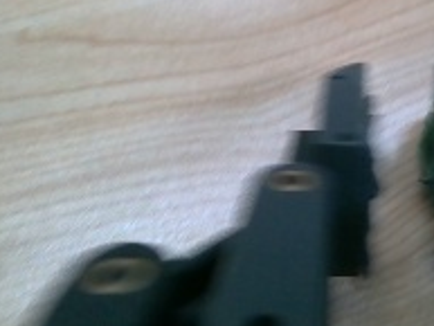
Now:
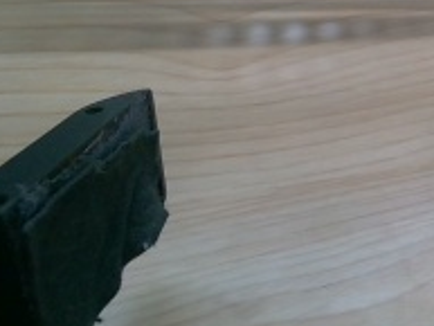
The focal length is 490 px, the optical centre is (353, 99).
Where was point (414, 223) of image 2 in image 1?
out of view
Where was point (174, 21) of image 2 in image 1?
out of view
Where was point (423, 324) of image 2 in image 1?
out of view
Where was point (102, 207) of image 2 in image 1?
on the gripper
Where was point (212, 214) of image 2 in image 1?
out of view
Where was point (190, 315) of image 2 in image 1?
out of view
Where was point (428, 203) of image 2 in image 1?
out of view
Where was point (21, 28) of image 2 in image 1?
out of view
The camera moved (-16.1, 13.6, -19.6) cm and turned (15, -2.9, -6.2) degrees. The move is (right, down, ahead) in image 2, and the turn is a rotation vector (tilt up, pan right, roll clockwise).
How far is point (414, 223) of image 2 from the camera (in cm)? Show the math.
Same point in image 1: out of view, so can't triangulate
Depth ≈ 14.6 cm
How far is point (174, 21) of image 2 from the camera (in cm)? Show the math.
Same point in image 1: out of view, so can't triangulate
Depth ≈ 17.7 cm
